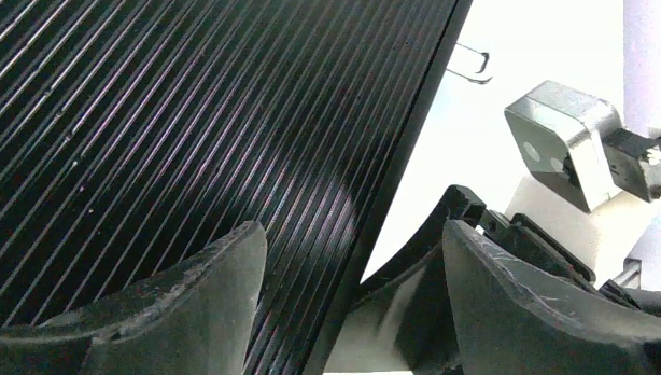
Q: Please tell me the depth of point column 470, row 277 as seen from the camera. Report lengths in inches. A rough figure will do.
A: 4in.
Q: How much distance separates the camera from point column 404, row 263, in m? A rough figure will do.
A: 0.21m.
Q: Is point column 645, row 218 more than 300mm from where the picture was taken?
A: Nope.
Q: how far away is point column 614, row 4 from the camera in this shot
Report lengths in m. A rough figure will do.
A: 0.61m.
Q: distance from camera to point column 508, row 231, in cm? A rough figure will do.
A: 20cm.
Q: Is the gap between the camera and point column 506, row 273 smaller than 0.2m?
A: Yep.
